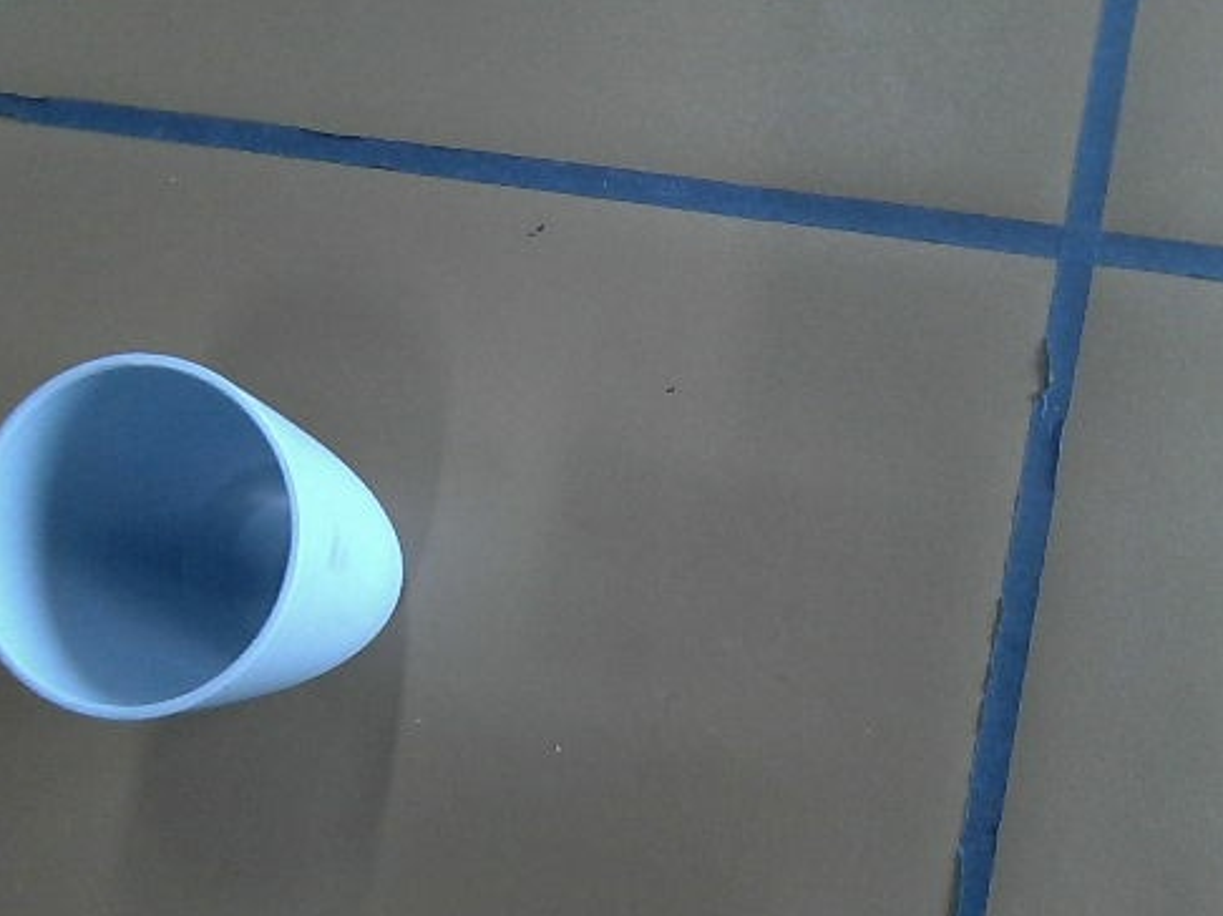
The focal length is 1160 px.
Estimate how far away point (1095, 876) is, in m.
0.322
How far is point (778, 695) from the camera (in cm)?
33.6
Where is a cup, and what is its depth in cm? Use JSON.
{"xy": [162, 542], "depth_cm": 32.9}
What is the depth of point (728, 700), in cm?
33.7
